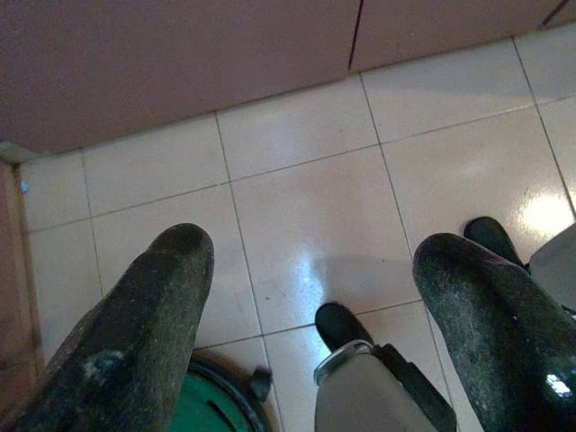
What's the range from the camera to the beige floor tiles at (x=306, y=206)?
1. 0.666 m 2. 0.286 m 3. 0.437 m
1
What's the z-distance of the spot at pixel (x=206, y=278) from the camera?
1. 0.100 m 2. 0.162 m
1
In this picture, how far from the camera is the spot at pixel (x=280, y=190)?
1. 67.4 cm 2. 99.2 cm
1
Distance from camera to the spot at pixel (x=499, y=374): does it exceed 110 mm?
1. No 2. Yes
1
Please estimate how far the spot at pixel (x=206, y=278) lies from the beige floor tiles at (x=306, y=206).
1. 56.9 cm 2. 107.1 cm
1
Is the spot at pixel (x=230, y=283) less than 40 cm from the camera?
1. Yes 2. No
2
